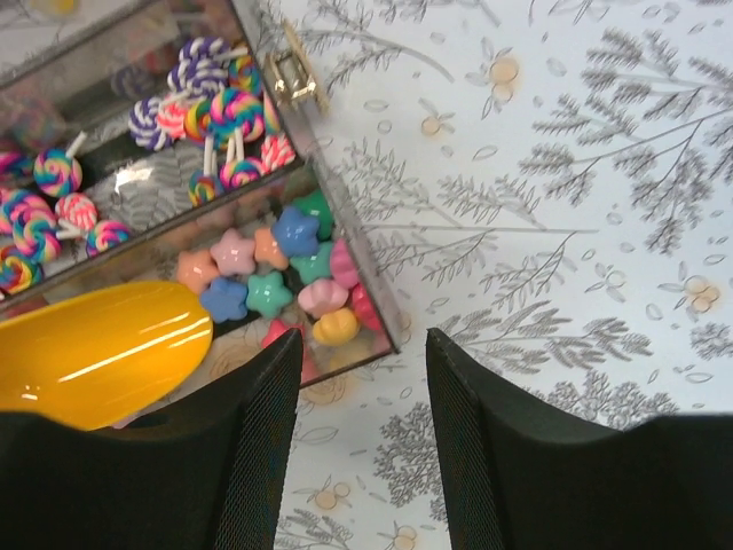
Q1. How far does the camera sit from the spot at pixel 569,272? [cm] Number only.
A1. 21.8

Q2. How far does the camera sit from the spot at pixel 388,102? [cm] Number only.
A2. 22.0

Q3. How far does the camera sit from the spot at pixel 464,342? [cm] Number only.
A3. 22.7

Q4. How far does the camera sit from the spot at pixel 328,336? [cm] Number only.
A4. 21.3

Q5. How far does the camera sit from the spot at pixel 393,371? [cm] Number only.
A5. 23.2

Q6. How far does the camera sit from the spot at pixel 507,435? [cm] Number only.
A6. 6.4

